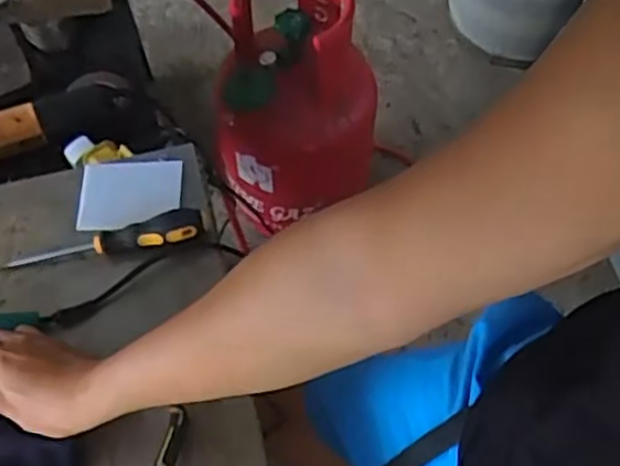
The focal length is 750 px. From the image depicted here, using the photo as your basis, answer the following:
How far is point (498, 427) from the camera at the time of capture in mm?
548

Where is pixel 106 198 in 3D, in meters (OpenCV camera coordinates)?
(-0.207, -0.034, 0.776)

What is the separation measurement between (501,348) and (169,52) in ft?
4.895

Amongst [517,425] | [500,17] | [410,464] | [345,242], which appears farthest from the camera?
[500,17]

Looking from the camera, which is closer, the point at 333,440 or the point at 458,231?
the point at 458,231

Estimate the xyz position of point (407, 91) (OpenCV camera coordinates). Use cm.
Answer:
(24.9, -35.4, 190.7)

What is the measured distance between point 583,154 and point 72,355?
447mm

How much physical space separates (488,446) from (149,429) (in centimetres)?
28.4

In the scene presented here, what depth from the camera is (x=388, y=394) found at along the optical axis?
68.2 centimetres

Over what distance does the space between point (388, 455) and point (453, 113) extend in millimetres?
1313

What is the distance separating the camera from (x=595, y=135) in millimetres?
288

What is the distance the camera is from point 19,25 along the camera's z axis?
1096 mm

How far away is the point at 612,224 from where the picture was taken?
318 millimetres

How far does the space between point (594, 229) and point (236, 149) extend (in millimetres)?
1046

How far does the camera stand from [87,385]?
55.8cm

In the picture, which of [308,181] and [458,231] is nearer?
[458,231]

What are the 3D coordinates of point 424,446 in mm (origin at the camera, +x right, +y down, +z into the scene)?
(98, 183, 625)

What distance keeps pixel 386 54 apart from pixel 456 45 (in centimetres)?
17.9

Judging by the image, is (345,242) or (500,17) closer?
(345,242)

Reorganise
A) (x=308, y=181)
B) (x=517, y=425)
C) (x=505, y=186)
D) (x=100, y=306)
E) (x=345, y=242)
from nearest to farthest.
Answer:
1. (x=505, y=186)
2. (x=345, y=242)
3. (x=517, y=425)
4. (x=100, y=306)
5. (x=308, y=181)

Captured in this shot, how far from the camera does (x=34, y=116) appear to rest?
99.7cm

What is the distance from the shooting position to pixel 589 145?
0.964 ft

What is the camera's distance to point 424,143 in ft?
5.930
